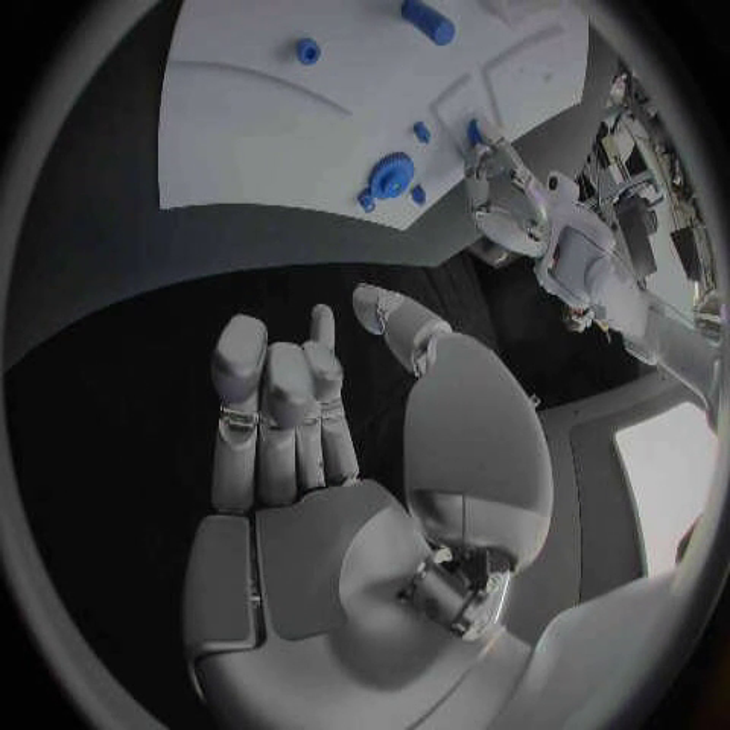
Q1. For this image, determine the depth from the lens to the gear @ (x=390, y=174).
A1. 20.4 centimeters

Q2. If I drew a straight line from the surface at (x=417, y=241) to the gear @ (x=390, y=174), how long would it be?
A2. 30.3 centimeters

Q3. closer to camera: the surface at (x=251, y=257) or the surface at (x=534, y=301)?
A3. the surface at (x=251, y=257)

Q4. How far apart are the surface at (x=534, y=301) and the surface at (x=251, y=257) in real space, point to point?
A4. 296.0 centimeters

